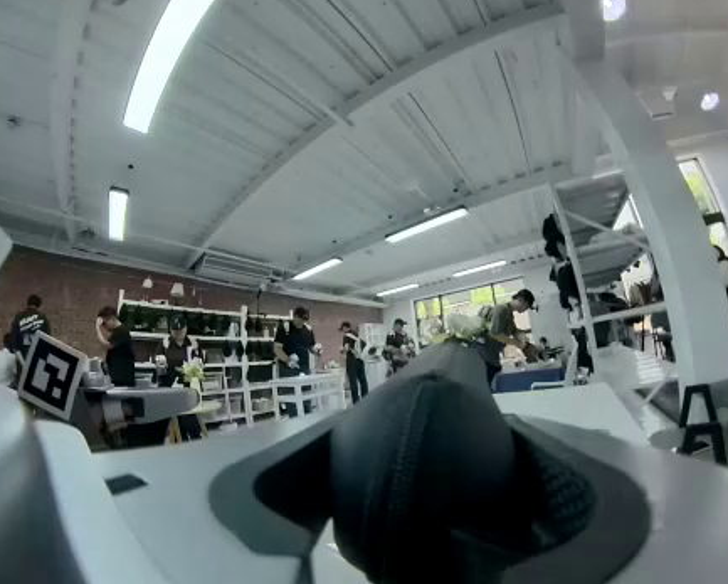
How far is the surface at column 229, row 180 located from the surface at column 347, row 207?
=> 151.9cm.
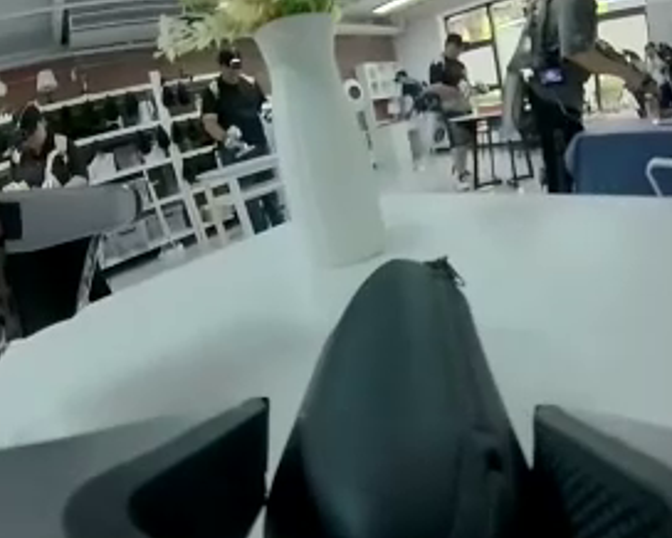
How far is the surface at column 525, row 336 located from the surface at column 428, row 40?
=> 548.8cm.
